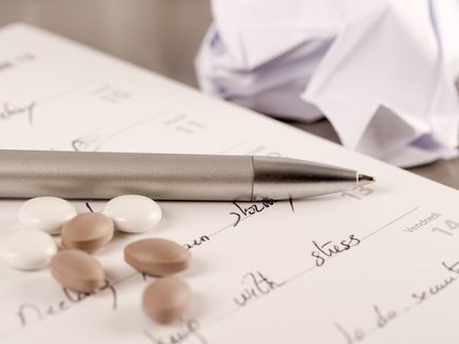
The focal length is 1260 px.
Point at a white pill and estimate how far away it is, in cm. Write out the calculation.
Pixel: (133, 212)
Opposite edges: (102, 210), (161, 215)
Span in the image = √((161 - 102)² + (215 - 210)²) = 59 px
True span ≈ 1.0 cm
Depth = focal length × true span / span in the image = 1260 × 1.0 / 59 = 21.4 cm
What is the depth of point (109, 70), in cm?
27.4
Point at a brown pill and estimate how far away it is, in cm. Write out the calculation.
Pixel: (157, 256)
Opposite edges: (123, 253), (189, 259)
Span in the image = √((189 - 123)² + (259 - 253)²) = 66 px
True span ≈ 1.1 cm
Depth = focal length × true span / span in the image = 1260 × 1.1 / 66 = 21.0 cm
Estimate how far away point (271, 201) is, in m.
0.226
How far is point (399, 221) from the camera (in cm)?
22.0
